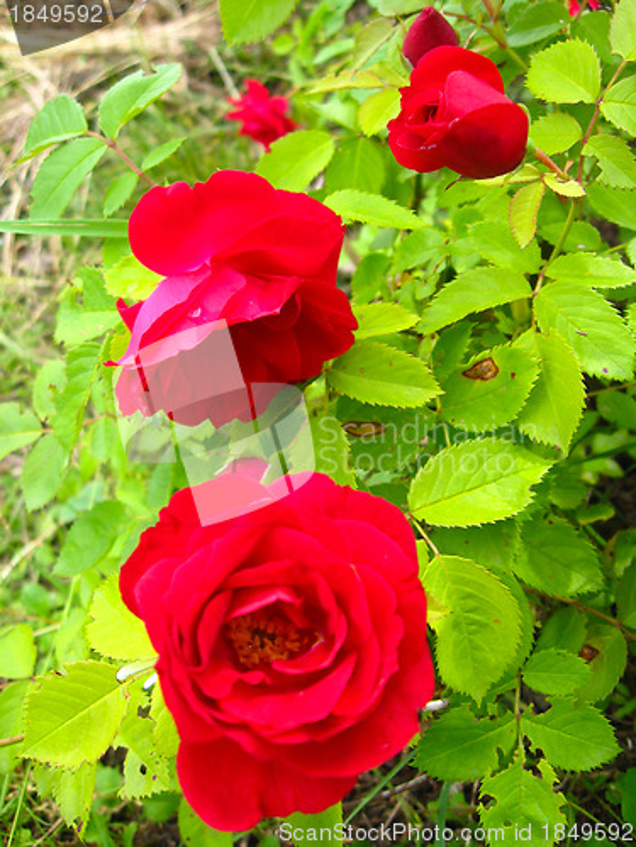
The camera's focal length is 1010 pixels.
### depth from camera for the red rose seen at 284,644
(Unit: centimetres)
22.7 cm.

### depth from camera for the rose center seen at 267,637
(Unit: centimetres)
22.9 cm.

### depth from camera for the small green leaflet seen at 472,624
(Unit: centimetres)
26.8 cm.

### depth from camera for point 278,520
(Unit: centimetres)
21.8 cm.

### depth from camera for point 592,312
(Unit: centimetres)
28.5 cm.

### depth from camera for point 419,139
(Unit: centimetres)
26.1 cm.

